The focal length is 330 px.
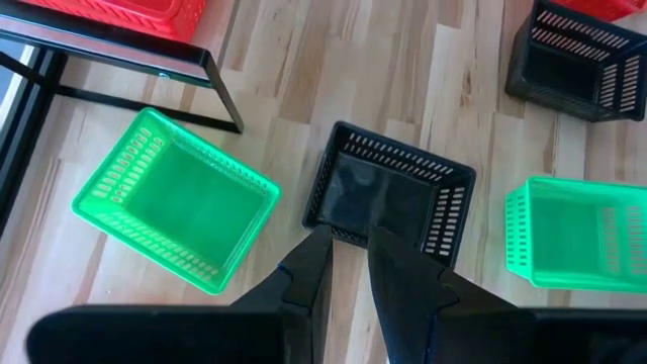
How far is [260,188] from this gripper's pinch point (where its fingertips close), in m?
0.249

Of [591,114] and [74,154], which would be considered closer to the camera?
[74,154]

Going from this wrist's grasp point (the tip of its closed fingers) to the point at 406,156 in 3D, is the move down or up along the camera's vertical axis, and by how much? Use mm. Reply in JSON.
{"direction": "up", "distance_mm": 49}

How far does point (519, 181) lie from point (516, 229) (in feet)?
0.243

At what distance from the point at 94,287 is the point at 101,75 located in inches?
8.93

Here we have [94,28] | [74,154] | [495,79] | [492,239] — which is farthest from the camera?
[495,79]

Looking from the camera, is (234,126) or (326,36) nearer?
(234,126)

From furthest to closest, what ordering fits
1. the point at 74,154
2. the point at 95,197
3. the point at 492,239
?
the point at 492,239 → the point at 74,154 → the point at 95,197

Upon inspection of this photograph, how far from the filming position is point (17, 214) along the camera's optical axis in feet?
1.064

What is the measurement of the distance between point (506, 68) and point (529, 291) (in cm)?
28.2

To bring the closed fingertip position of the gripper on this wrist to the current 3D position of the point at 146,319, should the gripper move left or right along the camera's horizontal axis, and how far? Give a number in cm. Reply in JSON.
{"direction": "left", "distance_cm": 2.9}

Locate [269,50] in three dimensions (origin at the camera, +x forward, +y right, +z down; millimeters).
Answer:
(386, -67, -160)

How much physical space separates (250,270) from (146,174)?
5.91 inches

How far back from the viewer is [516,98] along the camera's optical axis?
419 millimetres

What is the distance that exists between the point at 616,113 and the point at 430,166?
230 mm

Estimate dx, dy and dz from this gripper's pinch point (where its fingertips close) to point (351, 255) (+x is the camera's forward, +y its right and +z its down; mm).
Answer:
(254, 18, 59)

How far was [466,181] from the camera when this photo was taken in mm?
336

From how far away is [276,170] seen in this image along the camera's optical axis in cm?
36.7

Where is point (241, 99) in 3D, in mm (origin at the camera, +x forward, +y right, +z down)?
(373, -97, -97)

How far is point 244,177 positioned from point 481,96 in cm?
31.0

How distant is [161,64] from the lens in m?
0.204

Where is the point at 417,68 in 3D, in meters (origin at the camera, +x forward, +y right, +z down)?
(0.407, 0.114, -0.146)

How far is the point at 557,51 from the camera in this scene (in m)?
0.436

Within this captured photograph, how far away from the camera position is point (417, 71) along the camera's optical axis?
407 mm

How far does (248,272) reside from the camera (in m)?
0.347

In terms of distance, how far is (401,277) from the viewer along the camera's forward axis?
0.073 metres
